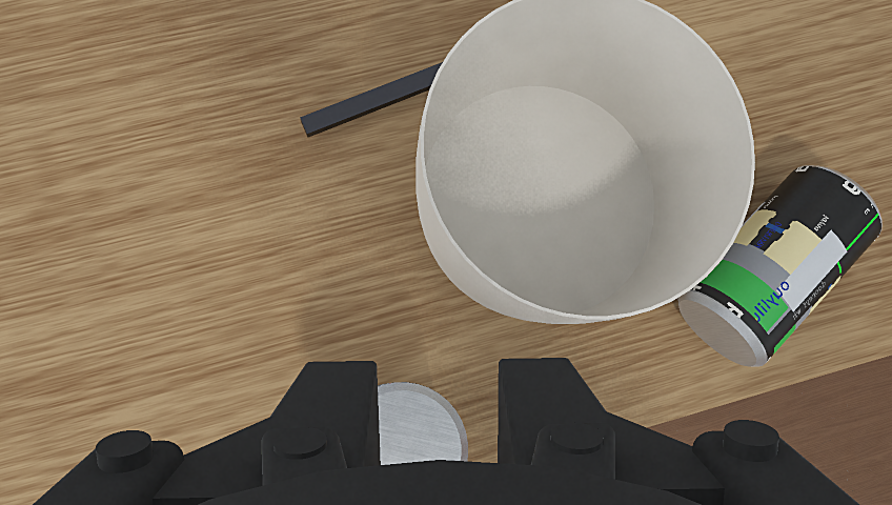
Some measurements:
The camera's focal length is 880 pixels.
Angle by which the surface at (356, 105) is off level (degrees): 0 degrees
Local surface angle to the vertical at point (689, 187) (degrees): 5 degrees
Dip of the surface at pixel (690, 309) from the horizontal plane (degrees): 90 degrees
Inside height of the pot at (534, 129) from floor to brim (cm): 12.5 centimeters
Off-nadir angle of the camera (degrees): 11 degrees
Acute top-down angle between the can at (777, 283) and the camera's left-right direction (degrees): 45 degrees
